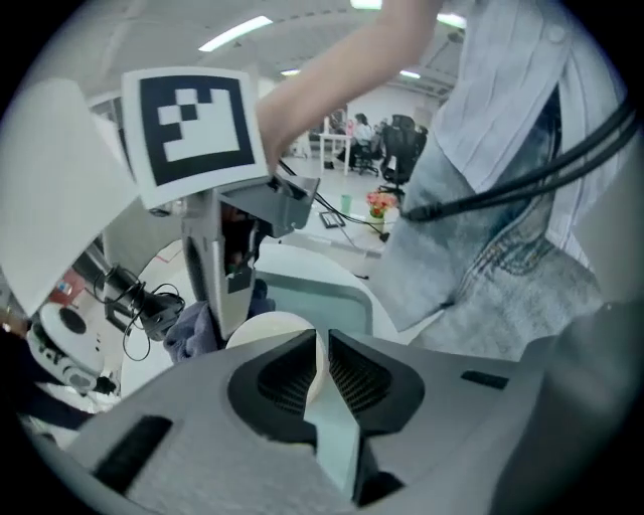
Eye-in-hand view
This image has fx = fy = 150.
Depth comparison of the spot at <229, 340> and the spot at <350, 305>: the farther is the spot at <350, 305>.
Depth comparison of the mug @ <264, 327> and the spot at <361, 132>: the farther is the spot at <361, 132>.
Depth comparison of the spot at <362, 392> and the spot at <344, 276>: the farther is the spot at <344, 276>.
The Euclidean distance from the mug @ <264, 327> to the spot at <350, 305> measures 6.2 inches.
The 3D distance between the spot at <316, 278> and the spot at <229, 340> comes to 7.1 inches.
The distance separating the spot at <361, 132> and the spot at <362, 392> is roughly 156.7 inches.
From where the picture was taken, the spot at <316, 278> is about 10.6 inches away.
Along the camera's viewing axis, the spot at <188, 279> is 9.9 inches out.
